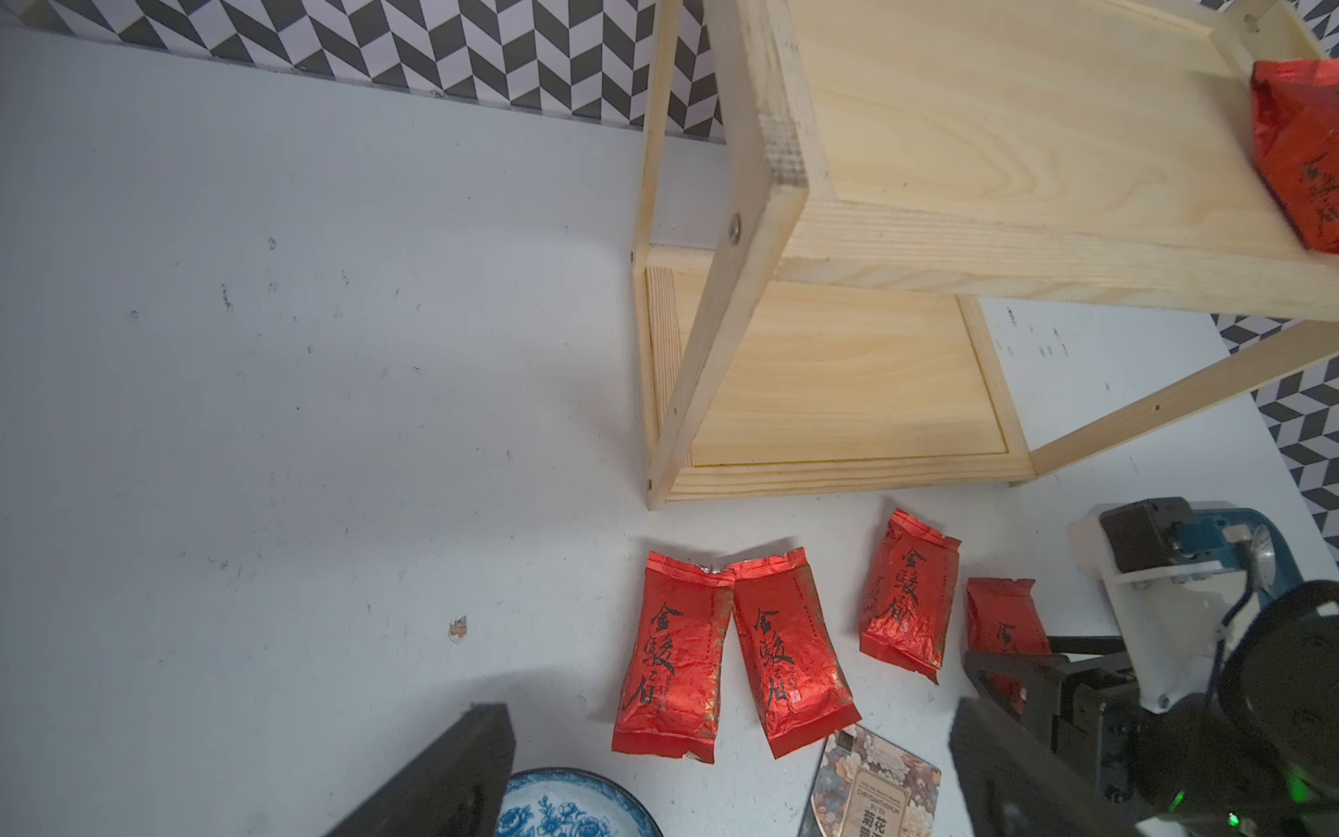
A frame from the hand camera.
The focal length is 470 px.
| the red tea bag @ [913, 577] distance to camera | 0.304 m |
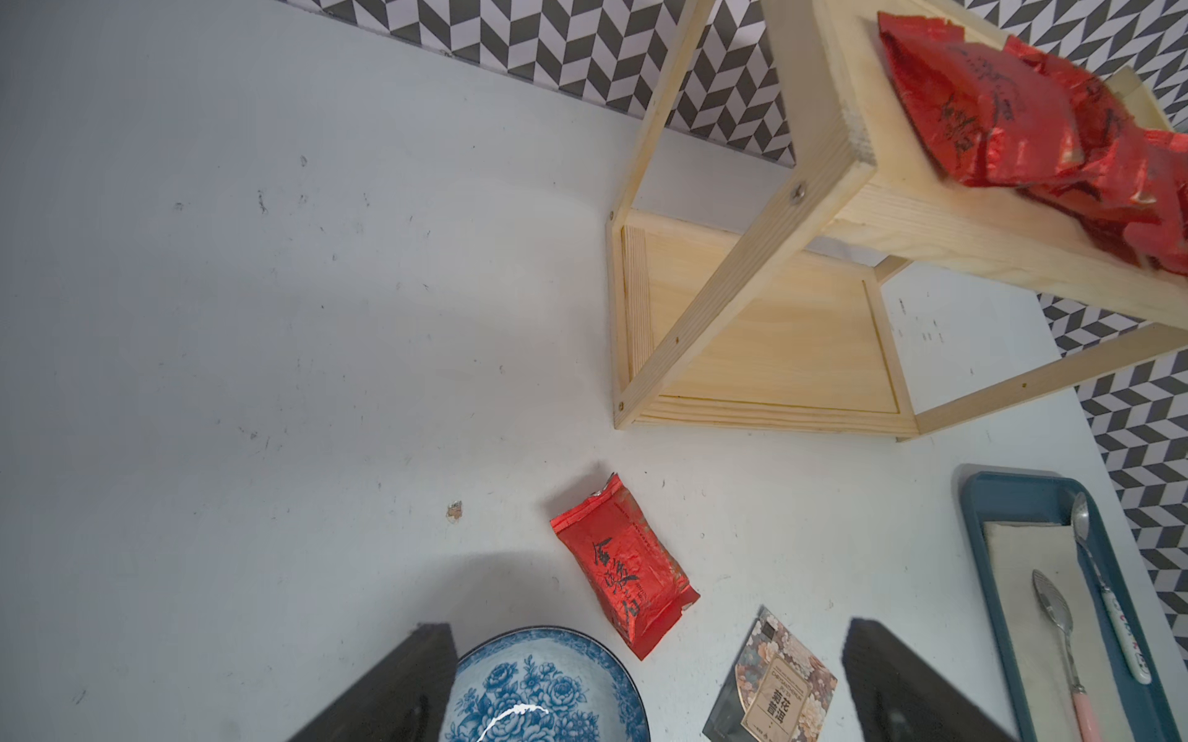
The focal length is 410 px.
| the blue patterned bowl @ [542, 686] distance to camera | 0.241 m |
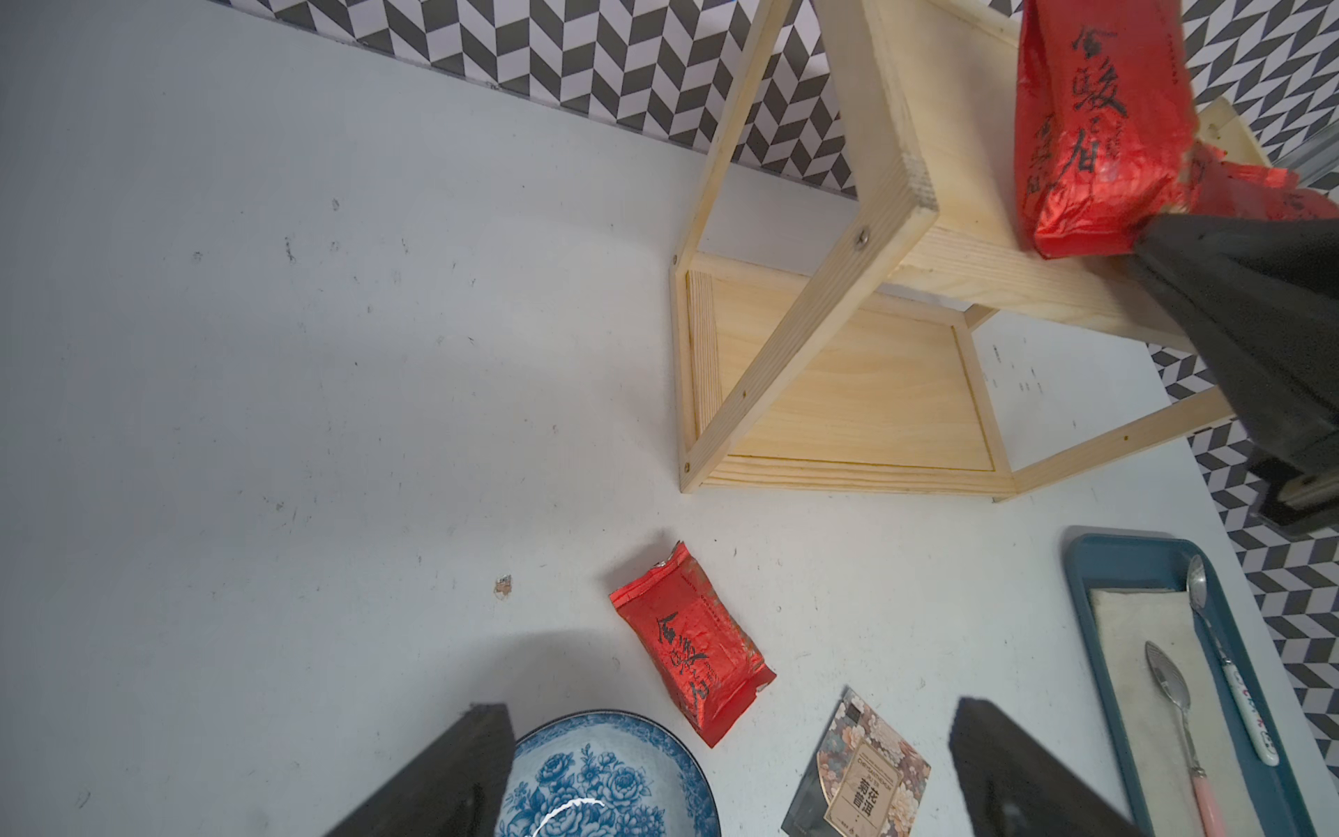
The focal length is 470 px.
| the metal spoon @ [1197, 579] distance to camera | 0.479 m |
